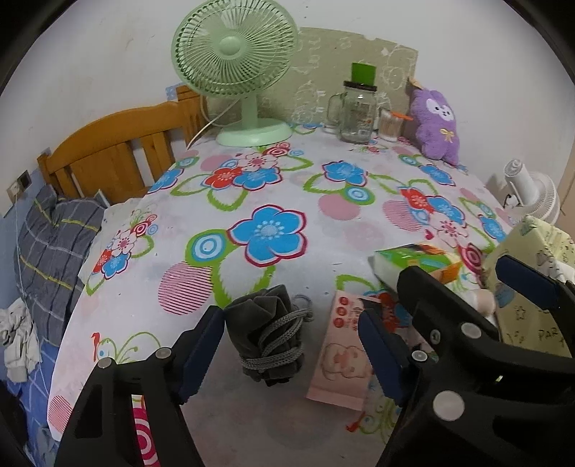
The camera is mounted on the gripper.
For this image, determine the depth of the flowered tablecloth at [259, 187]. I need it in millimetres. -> 294mm
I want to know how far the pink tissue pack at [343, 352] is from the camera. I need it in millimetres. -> 139mm
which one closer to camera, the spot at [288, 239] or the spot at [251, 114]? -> The spot at [288, 239]
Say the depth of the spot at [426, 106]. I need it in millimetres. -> 378mm
